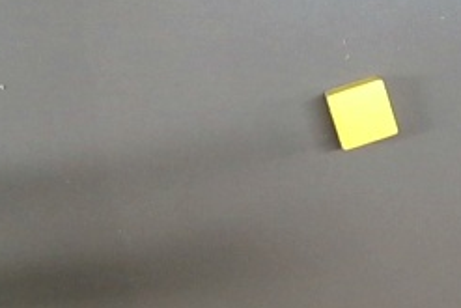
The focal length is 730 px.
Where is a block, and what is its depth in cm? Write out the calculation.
Pixel: (359, 114)
Edges: (352, 83), (371, 144)
Span in the image = √((371 − 352)² + (144 − 83)²) = 64 px
Physical span ≈ 5.4 cm
Depth = focal length × physical span ÷ span in the image = 730 × 5.4 ÷ 64 = 61.6 cm
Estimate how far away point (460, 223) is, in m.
0.68
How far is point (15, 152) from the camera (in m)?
0.66
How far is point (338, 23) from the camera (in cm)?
64.5
